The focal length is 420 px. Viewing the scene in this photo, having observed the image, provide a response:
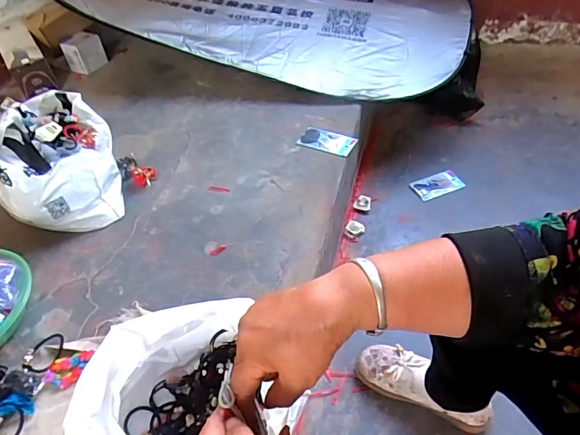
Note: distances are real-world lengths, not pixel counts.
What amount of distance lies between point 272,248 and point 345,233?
305mm

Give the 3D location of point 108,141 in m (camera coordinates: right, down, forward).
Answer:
(-0.429, -0.178, 0.978)

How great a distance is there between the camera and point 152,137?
1153 mm

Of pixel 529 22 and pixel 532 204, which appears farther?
pixel 529 22

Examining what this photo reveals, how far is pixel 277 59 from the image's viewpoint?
1.270 metres

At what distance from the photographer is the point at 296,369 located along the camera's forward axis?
0.303m

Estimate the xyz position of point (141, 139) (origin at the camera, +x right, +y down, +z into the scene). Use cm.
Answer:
(-40.3, -21.3, 112.9)

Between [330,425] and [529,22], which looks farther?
[529,22]

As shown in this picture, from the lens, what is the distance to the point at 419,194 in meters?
1.183

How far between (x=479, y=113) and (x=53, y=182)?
1.253m

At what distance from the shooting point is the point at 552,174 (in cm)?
117.3

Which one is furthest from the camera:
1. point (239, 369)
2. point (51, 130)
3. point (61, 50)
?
point (61, 50)

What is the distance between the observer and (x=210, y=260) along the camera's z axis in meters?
0.812

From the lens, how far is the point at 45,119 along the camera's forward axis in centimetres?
94.5

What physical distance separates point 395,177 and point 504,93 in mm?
584

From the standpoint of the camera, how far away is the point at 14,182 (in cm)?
80.0

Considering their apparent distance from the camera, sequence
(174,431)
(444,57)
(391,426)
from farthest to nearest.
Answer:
1. (444,57)
2. (391,426)
3. (174,431)

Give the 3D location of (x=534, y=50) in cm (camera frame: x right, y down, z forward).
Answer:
(95.7, -65.7, 165.5)

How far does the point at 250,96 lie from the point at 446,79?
57.8 cm

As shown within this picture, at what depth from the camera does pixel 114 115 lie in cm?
126.1

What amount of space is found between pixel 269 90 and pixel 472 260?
3.413 feet

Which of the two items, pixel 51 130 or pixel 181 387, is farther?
pixel 51 130

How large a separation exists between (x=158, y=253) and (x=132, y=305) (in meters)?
0.123
